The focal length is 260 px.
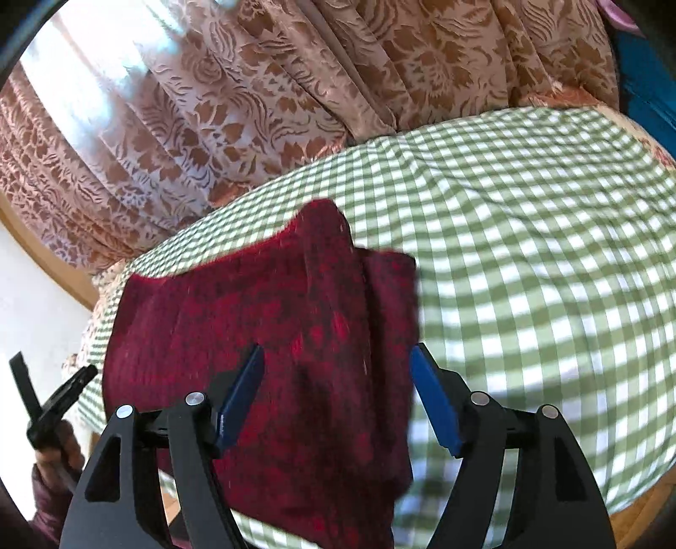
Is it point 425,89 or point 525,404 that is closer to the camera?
point 525,404

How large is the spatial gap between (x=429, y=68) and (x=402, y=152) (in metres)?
0.188

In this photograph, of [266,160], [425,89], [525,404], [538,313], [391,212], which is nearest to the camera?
[525,404]

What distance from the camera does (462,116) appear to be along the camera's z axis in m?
0.400

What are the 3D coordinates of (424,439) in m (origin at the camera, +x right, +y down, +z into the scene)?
(0.057, 0.105, 0.144)

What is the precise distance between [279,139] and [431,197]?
366mm

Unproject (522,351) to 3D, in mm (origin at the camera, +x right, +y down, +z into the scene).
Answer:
(128, 48, 143)

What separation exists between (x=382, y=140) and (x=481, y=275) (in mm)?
312

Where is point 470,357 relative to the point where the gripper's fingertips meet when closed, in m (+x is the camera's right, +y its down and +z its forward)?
(0.090, 0.016, 0.031)

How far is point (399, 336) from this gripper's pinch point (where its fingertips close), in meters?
0.065

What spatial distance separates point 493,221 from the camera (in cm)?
22.1

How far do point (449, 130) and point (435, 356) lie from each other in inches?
14.34

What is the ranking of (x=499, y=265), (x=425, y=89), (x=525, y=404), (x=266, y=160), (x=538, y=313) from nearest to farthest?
(x=525, y=404) → (x=538, y=313) → (x=499, y=265) → (x=425, y=89) → (x=266, y=160)

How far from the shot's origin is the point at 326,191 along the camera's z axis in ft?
1.268

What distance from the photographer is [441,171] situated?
0.296m

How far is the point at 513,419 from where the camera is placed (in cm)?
6.3

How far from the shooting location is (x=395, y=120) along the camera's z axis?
0.396 meters

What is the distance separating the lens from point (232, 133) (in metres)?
0.431

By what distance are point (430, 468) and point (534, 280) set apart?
0.518ft

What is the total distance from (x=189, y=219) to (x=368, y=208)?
1.826 feet

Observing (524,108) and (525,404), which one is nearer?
(525,404)

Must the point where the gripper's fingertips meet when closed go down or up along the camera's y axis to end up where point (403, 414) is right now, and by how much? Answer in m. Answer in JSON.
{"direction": "down", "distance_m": 0.052}

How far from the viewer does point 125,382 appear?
0.220m

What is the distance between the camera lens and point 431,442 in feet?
0.462

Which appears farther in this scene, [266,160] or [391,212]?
[266,160]

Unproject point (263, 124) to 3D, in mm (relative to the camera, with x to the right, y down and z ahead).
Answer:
(-154, -321, 447)

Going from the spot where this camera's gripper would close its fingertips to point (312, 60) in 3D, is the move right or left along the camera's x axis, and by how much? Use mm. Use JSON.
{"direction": "left", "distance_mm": 42}
